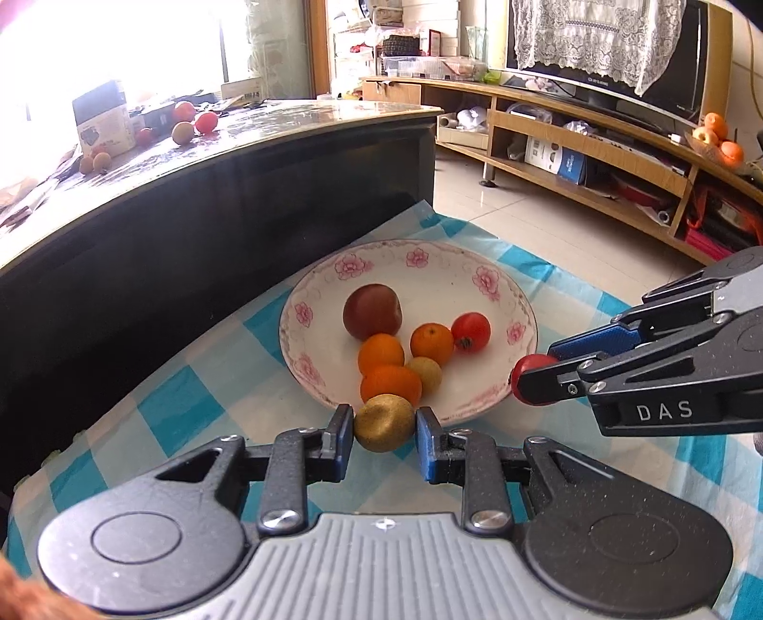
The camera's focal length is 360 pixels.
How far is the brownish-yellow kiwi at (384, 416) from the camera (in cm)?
14.9
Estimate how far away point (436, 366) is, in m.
0.221
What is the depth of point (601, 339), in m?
0.158
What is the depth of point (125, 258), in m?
0.200
